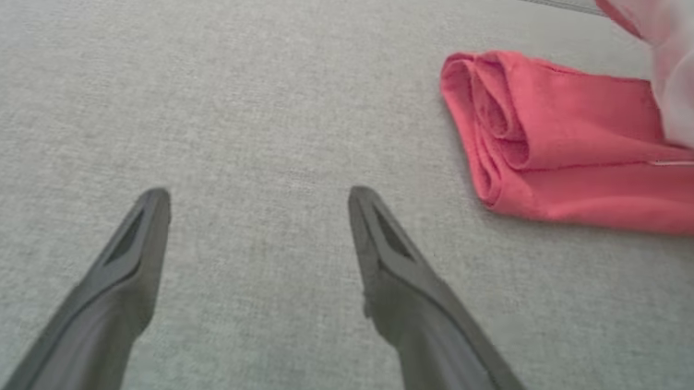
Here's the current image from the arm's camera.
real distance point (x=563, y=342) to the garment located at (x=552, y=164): 3 inches
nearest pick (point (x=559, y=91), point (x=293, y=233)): Point (x=293, y=233)
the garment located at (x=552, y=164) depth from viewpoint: 8 inches
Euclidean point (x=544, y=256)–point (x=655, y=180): 2 inches
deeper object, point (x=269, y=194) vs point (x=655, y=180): Point (x=655, y=180)
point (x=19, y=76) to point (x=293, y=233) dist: 6 inches
